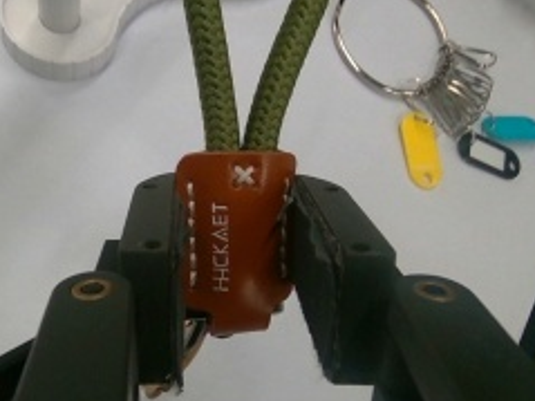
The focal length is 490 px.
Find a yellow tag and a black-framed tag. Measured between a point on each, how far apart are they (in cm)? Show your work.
Yellow tag: pixel (417, 137), depth ≈ 29.3 cm
Black-framed tag: pixel (480, 151), depth ≈ 30.6 cm
Gap across the image ≈ 4.6 cm
Depth gap = 30.6 − 29.3 = 1.3 cm
Distance = √(gap across the image² + depth gap²) = √(4.6² + 1.3²) = 4.8 cm
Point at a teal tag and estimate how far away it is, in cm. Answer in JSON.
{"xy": [504, 128], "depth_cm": 31.2}
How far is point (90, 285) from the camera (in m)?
0.077
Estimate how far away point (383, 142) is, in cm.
29.1
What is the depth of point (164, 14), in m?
0.274
